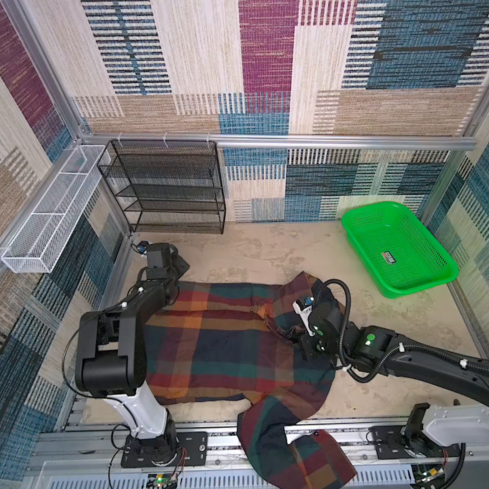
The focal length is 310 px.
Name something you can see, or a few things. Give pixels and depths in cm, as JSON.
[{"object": "green plastic basket", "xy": [400, 258], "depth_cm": 111.6}, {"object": "black wire mesh shelf", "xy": [185, 193], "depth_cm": 116.1}]
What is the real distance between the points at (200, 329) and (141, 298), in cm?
37.9
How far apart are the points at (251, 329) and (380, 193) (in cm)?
71.2
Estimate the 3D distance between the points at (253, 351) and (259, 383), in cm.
9.3
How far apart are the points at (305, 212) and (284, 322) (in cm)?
50.5
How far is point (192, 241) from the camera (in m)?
1.18
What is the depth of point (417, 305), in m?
1.00
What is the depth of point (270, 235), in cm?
120.9
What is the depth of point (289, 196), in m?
1.18
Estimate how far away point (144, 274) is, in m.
0.77
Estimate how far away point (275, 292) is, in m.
0.99
